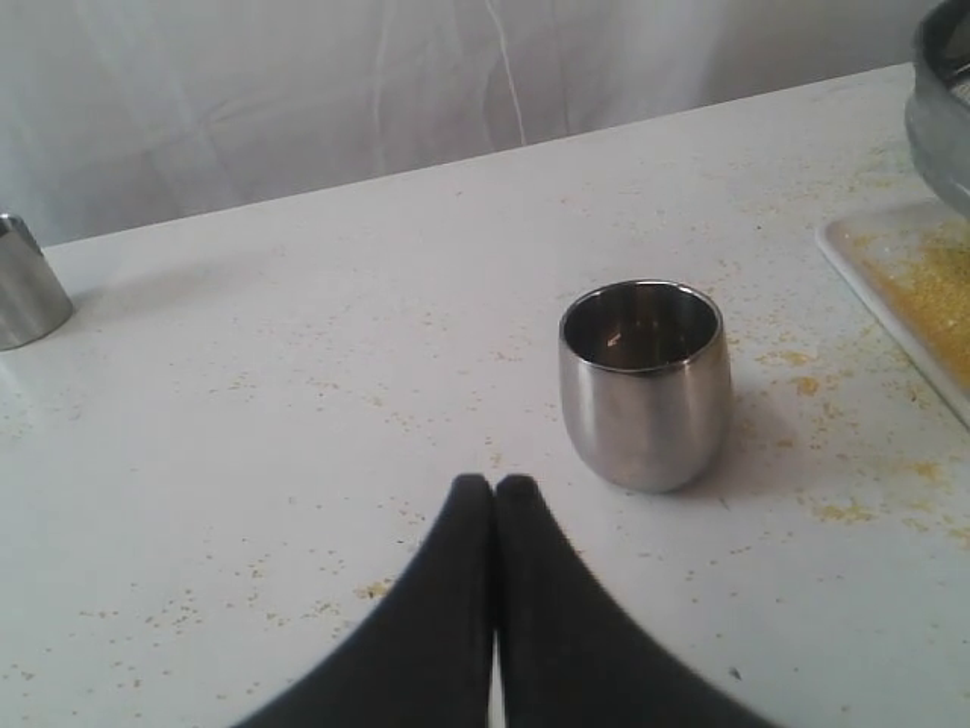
What's the length of the vector from the white tray @ x=870, y=246 to the small steel cup @ x=641, y=387, in m?
=> approximately 0.256 m
Give me the width of the small steel cup @ x=641, y=387, please. Use m.
=> approximately 0.068 m
which one closer to camera, the small steel cup @ x=641, y=387 or the white tray @ x=870, y=246?
=> the small steel cup
